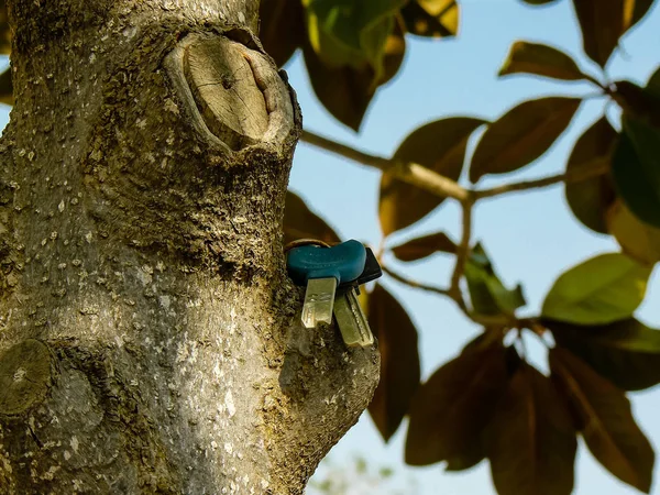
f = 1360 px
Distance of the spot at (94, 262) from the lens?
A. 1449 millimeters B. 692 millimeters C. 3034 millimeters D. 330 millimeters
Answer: B
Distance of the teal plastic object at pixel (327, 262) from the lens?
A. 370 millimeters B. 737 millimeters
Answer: B
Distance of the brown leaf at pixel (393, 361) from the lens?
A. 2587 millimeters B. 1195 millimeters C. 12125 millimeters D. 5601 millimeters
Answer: B
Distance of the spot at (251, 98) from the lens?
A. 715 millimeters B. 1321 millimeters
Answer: A
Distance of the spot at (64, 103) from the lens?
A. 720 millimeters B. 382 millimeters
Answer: A
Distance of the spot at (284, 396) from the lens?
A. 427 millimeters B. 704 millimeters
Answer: B
